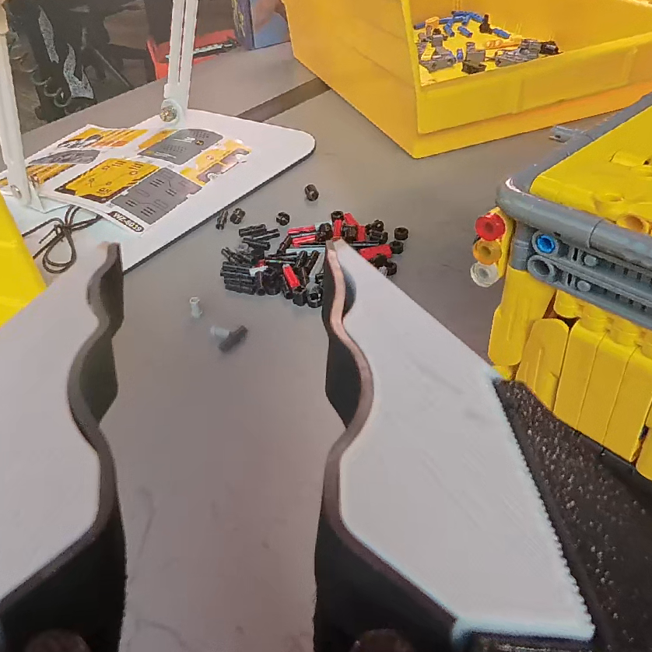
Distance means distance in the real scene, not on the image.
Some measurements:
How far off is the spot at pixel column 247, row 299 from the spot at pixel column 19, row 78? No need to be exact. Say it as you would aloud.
one hundred three inches
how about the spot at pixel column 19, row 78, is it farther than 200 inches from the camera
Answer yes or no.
no
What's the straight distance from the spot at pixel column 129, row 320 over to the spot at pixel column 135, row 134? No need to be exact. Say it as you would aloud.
nine inches
